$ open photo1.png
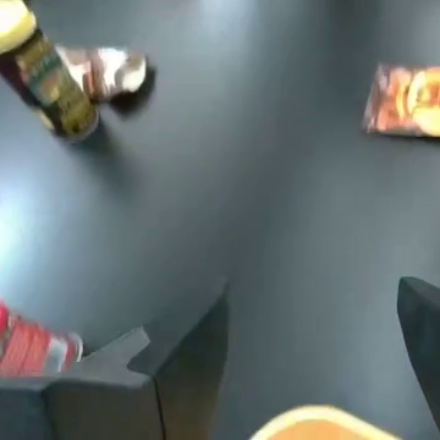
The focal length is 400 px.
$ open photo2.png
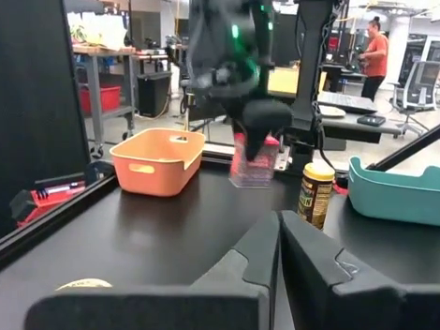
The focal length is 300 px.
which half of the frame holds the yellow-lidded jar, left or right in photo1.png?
left
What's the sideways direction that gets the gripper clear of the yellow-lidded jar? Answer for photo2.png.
left
